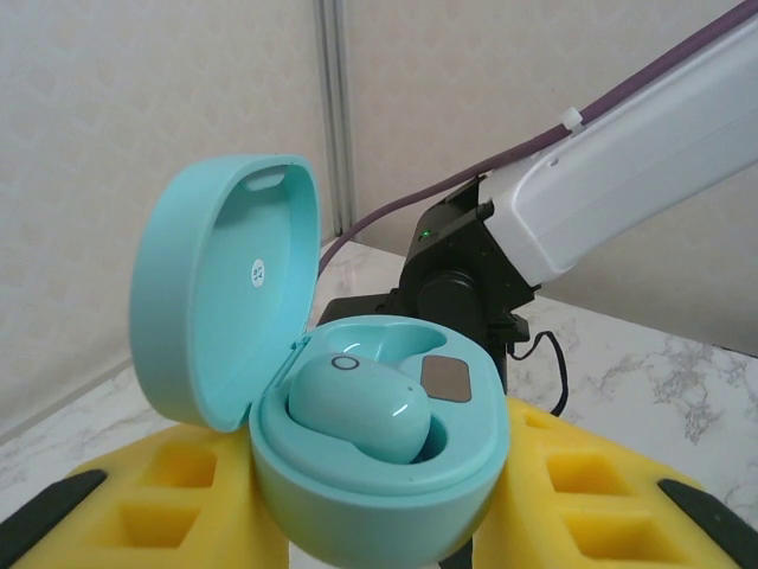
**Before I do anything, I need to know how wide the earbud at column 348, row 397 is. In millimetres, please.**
12 millimetres

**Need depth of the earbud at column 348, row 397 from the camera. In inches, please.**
2.6 inches

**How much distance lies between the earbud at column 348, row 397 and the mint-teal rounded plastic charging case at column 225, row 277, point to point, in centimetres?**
3.1 centimetres

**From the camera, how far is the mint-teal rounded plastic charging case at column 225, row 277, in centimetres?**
7.9 centimetres

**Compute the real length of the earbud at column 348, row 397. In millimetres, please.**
21 millimetres

